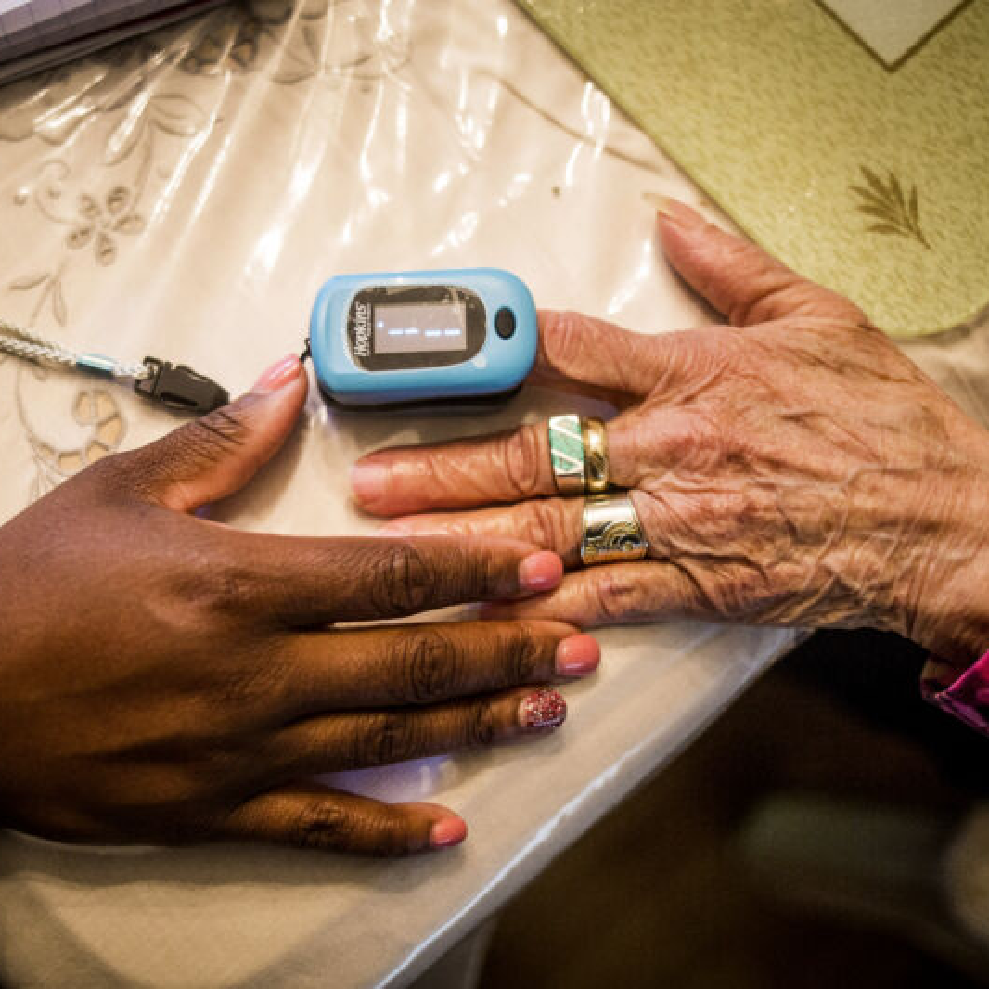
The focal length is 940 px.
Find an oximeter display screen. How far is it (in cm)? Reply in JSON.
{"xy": [414, 327], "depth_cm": 24.1}
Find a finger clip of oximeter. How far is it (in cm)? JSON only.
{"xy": [422, 338], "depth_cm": 24.0}
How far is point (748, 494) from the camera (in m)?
0.24
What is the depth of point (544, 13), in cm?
28.9
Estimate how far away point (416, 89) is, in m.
0.28
